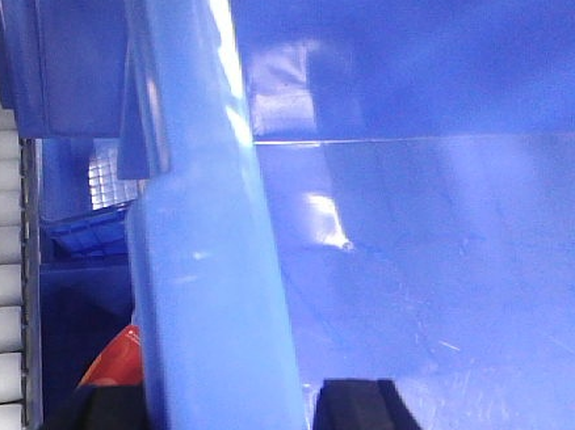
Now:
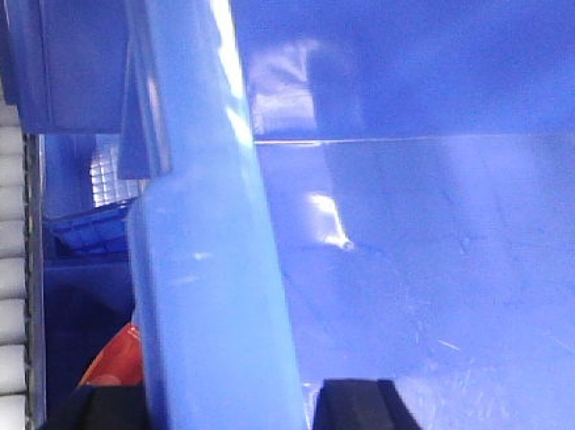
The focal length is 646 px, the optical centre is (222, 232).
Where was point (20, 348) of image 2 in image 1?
[16, 355]
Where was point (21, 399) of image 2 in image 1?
[17, 407]
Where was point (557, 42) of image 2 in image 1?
[557, 45]
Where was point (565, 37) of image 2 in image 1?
[565, 40]
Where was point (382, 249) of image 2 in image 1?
[381, 254]
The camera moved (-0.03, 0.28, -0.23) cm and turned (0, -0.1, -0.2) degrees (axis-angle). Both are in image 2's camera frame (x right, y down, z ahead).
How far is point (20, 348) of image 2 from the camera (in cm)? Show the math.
Match in image 1: (16, 355)
Lens distortion: small
With the camera's turn undone = (16, 355) rotated by (0, 0.1, 0.2) degrees = (17, 354)
Parallax in y = 354 − 348 = 6 px, too small to triangulate
Estimated depth ≈ 44.8 cm
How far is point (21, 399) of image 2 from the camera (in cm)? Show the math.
Match in image 1: (17, 407)
Lens distortion: small
With the camera's turn undone = (17, 407) rotated by (0, 0.1, 0.2) degrees = (18, 406)
Parallax in y = 406 − 399 = 7 px, too small to triangulate
Estimated depth ≈ 42.5 cm
